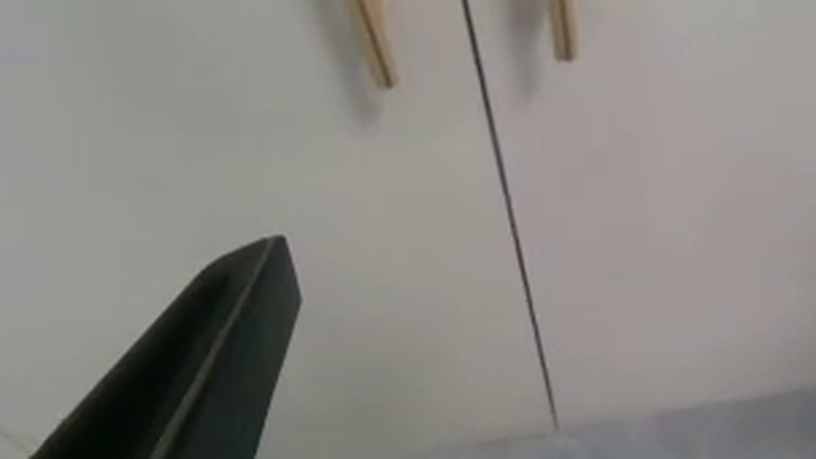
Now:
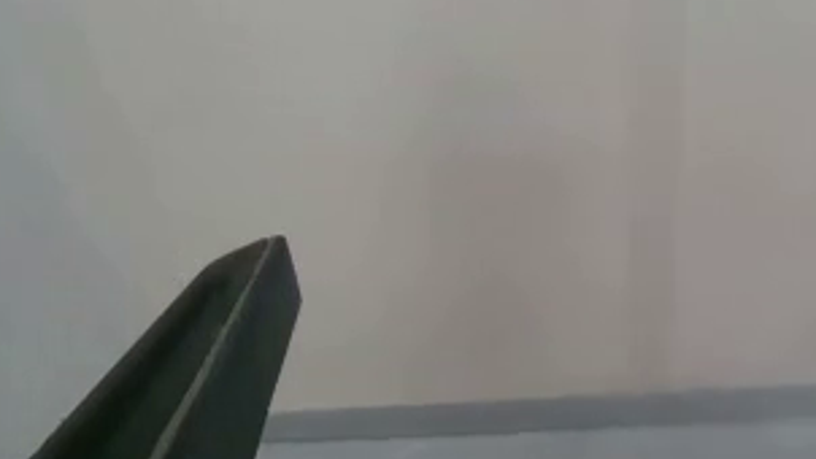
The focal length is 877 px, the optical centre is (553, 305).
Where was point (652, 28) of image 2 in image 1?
[487, 153]
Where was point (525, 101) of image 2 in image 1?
[348, 235]
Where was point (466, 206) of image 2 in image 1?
[308, 327]
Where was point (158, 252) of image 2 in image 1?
out of view
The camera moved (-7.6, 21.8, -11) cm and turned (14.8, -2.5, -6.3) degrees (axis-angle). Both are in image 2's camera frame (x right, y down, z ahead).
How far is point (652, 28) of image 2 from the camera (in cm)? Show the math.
Match in image 1: (487, 153)
Lens distortion: small
With the camera's turn undone = (487, 153) rotated by (-14.8, 2.5, 6.3) degrees = (530, 377)
Disparity in y = 377 - 28 = 349 px
Pixels from centre = 377 - 305 = 72 px
Depth = (focal length * move down - pixels from centre * move ahead) / disparity = (877 * 21.8 - 72 * (-11)) / 349 = (19118.6 - (-792)) / 349 = 19910.6 / 349 = 57.1 cm
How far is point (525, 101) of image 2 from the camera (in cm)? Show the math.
Match in image 1: (348, 235)
Lens distortion: small
With the camera's turn undone = (348, 235) rotated by (-14.8, 2.5, 6.3) degrees = (383, 442)
Disparity in y = 442 - 101 = 341 px
Pixels from centre = 442 - 305 = 137 px
Depth = (focal length * move down - pixels from centre * move ahead) / disparity = (877 * 21.8 - 137 * (-11)) / 341 = (19118.6 - (-1507)) / 341 = 20625.6 / 341 = 60.5 cm
